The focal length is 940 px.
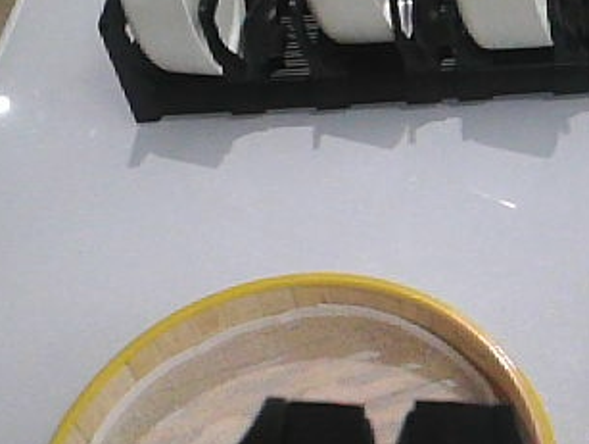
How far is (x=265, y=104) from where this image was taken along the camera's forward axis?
63.6cm

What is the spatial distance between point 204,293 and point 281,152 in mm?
116

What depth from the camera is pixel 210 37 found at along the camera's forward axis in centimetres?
61.0

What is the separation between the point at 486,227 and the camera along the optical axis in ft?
1.767

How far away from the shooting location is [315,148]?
60.8 cm

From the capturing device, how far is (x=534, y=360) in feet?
1.555

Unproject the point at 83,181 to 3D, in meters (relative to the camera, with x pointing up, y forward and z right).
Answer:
(0.025, 0.622, -0.134)

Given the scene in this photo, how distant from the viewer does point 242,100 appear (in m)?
0.635

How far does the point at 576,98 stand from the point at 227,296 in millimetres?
280

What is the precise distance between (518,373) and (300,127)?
0.277 meters

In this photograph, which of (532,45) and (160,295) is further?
(532,45)

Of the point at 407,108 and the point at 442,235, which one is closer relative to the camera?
the point at 442,235

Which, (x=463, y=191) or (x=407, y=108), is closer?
(x=463, y=191)

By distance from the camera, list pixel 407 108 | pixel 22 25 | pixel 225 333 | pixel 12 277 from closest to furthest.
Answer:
pixel 225 333
pixel 12 277
pixel 407 108
pixel 22 25

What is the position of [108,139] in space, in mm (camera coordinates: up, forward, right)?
(55, 646, -123)

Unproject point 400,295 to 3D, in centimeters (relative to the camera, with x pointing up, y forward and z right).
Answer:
(-3.4, 44.1, 5.0)

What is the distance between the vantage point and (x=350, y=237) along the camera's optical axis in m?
0.553

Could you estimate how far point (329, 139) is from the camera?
2.008ft

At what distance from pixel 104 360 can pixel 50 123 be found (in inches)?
8.26

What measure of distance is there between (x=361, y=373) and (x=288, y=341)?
0.042 metres

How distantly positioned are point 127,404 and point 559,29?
14.15 inches

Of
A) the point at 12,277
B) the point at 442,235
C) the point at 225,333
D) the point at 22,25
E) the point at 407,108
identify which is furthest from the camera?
the point at 22,25

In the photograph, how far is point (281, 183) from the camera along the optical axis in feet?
1.941
